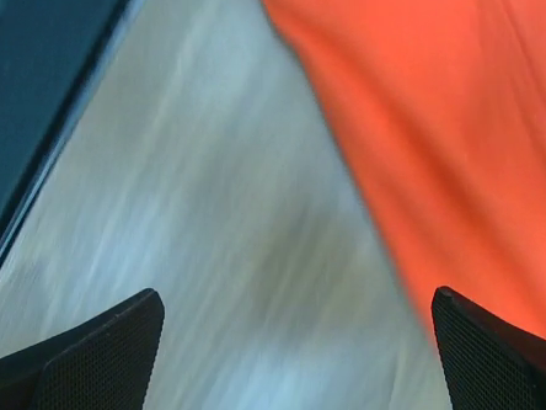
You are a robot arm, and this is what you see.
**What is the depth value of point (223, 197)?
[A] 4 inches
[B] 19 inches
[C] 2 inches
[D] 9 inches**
[D]

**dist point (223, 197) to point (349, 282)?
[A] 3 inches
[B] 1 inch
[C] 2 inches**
[A]

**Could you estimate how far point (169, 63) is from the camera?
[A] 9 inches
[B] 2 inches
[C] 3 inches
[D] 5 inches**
[A]

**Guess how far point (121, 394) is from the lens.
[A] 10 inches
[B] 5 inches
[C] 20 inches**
[B]

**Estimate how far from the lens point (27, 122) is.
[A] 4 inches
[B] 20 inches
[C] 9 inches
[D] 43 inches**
[C]

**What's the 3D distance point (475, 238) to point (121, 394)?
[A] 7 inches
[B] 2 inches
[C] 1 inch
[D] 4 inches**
[A]

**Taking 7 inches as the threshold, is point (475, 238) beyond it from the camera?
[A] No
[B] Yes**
[B]

